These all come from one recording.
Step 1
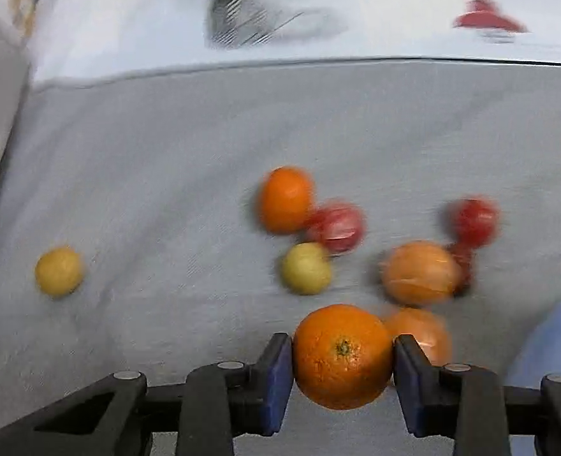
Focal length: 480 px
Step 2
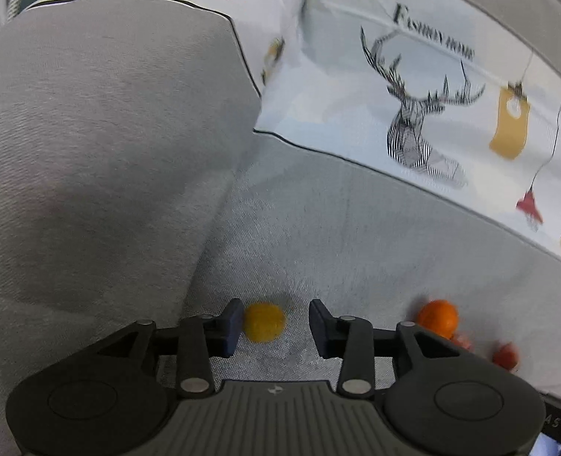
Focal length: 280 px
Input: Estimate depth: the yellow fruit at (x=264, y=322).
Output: around 0.175 metres
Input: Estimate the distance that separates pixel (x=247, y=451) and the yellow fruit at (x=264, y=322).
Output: around 0.137 metres
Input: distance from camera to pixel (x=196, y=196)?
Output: around 0.179 metres
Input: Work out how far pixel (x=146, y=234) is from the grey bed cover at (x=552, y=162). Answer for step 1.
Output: around 0.297 metres
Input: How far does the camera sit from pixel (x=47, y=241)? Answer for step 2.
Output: around 0.086 metres
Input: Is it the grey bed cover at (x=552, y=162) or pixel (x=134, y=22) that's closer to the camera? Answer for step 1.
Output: the grey bed cover at (x=552, y=162)
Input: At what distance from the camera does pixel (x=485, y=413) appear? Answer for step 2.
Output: around 0.039 metres
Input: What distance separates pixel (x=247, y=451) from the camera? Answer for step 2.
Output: around 0.039 metres
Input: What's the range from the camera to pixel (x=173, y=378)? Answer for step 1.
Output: around 0.235 metres
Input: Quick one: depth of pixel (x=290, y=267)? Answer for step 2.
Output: around 0.219 metres
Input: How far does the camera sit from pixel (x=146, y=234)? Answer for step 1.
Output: around 0.285 metres
